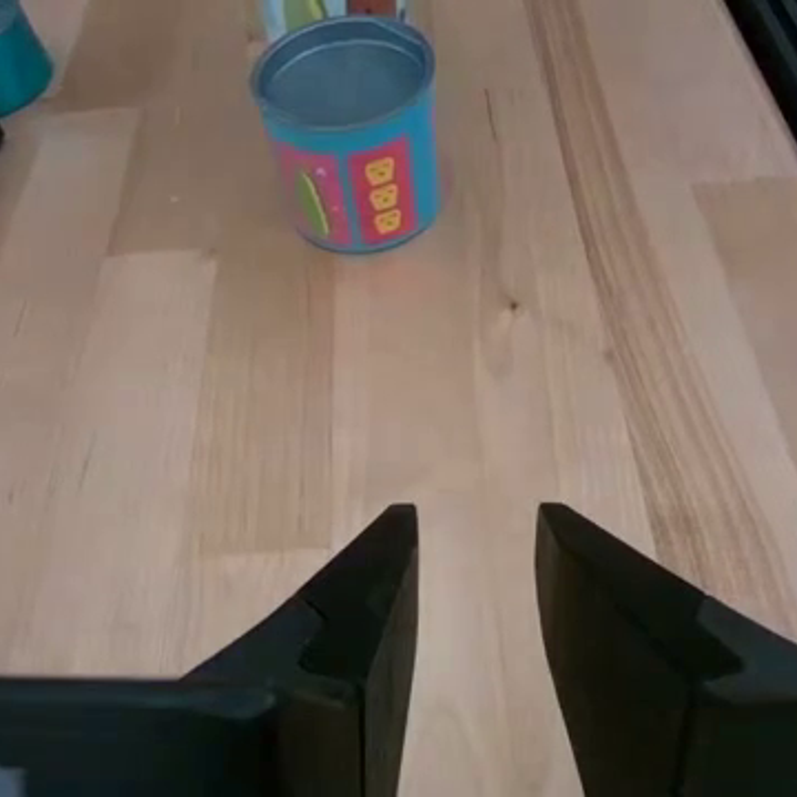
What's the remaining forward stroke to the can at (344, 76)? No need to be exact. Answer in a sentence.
Only counting the approach direction, the can at (344, 76) is forward of the fingertip plane by 7 in.
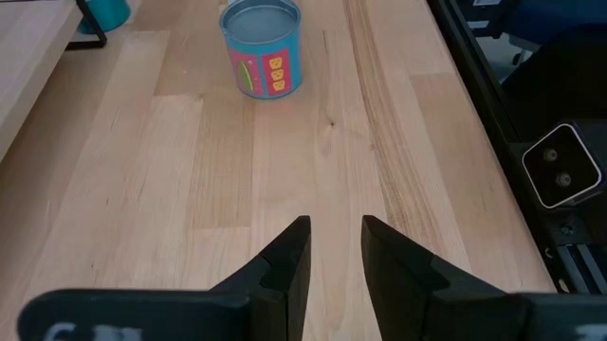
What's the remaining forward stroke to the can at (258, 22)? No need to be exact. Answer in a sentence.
Only counting the approach direction, the can at (258, 22) is forward of the fingertip plane by 7 in.
